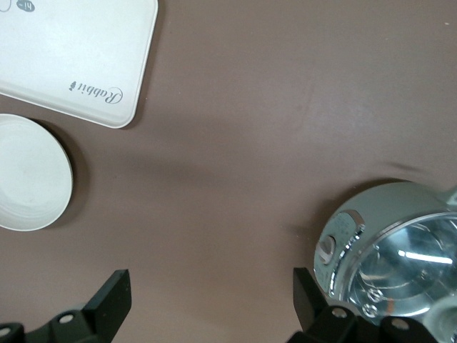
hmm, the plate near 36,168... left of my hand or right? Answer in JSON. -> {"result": "left"}
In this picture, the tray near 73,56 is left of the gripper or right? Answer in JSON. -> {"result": "left"}
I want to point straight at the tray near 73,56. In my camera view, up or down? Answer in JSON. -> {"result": "up"}
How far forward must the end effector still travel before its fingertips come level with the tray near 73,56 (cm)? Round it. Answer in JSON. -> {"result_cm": 29}
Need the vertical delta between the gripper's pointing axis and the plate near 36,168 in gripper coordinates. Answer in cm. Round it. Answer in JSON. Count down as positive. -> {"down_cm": -3}
